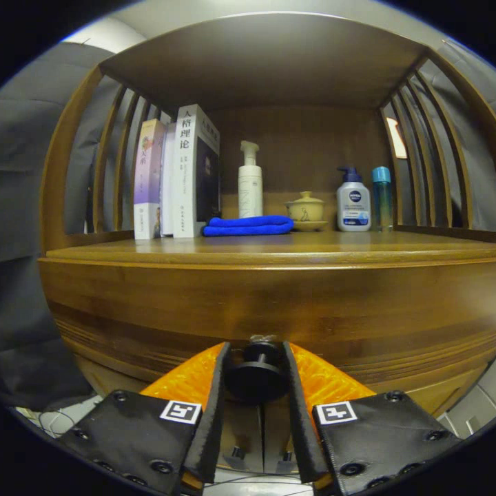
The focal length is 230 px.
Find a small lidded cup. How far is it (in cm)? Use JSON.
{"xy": [305, 209], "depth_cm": 38.5}
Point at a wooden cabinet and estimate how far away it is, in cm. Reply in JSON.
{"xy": [91, 303], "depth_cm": 16.7}
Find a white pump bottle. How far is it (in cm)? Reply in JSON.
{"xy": [250, 183], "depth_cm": 37.6}
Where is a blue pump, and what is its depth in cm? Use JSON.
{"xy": [350, 175], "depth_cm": 37.1}
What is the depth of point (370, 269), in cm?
13.1
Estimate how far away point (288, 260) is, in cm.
14.2
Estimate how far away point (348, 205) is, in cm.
37.8
